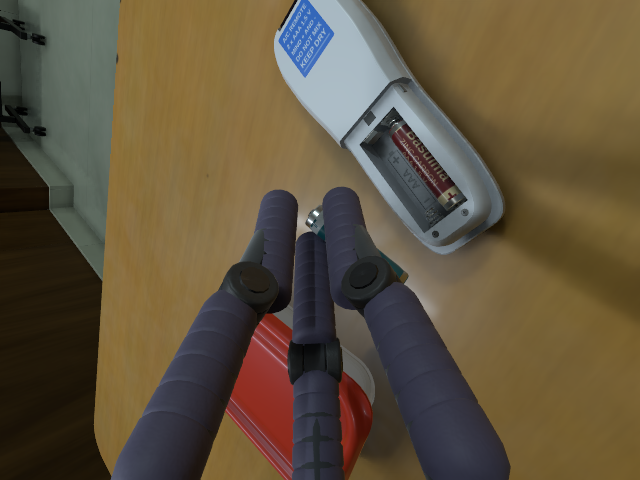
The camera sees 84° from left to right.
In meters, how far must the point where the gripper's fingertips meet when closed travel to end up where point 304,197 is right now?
0.09

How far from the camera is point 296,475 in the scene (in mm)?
92

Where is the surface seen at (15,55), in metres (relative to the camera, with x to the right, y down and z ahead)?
(-1.626, -0.985, 1.913)

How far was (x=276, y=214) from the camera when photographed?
0.383 feet

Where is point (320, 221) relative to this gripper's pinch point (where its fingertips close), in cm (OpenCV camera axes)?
(0.3, -0.5, 0.5)

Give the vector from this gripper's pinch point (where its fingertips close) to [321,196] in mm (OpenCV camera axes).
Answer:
(4, -24, 80)

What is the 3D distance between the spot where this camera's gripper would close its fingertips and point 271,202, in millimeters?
19

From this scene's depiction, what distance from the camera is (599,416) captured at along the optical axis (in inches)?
5.46

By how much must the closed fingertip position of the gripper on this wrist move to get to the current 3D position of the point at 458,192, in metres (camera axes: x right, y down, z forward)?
(0.059, -0.017, 0.014)

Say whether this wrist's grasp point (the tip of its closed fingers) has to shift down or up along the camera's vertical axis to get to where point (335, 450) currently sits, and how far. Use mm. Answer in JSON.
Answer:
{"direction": "down", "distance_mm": 57}

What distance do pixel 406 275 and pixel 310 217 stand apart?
0.137ft

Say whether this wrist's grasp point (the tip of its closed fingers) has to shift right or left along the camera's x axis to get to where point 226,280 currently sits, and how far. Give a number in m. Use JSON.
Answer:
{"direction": "left", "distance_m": 0.019}

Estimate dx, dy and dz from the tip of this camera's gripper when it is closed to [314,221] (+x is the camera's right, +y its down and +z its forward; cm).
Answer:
(0.1, -0.5, 0.5)

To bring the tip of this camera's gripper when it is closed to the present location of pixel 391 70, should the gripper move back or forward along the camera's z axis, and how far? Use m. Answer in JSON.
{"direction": "forward", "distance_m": 0.022}

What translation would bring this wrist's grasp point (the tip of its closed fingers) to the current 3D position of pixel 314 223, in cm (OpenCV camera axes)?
(0.1, -0.4, 0.5)

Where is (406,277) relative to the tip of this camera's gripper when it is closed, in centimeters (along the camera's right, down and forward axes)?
(3.5, 1.6, 0.2)

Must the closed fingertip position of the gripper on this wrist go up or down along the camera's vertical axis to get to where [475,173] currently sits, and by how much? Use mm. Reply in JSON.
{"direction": "up", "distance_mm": 25}

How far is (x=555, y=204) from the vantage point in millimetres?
138

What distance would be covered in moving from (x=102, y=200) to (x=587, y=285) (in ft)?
5.61
